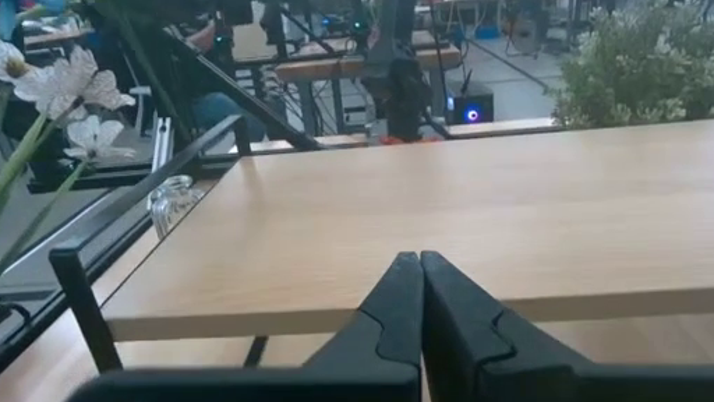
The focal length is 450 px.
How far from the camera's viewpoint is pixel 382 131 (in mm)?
720

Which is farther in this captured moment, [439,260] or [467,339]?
[439,260]

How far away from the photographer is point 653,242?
7.02 inches

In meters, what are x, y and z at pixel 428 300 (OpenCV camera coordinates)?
(0.013, 0.018, 0.082)

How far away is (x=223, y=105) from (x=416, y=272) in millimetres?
675

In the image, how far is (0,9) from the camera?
0.162m

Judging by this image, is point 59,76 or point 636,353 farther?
point 636,353

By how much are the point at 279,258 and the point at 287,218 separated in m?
0.038

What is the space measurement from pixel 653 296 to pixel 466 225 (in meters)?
0.080

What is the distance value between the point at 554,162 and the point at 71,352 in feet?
1.357

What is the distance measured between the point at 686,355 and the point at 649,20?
29.7 cm

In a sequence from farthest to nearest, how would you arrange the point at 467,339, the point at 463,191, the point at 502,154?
the point at 502,154 → the point at 463,191 → the point at 467,339

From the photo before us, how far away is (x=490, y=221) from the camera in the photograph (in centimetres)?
21.1

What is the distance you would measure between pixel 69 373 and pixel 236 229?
0.818 feet

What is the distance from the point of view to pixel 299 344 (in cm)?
36.9

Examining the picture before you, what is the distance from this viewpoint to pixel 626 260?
17.1 cm

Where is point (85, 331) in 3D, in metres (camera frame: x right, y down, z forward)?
(-0.107, 0.052, 0.183)

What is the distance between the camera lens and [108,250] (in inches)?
22.13

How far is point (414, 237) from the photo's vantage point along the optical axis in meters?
0.206

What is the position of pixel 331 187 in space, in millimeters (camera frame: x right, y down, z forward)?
(-15, -8, 271)

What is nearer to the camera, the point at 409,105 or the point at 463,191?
the point at 463,191

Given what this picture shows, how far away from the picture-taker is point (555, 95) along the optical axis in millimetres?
471

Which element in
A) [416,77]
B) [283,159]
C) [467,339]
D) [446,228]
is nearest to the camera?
[467,339]
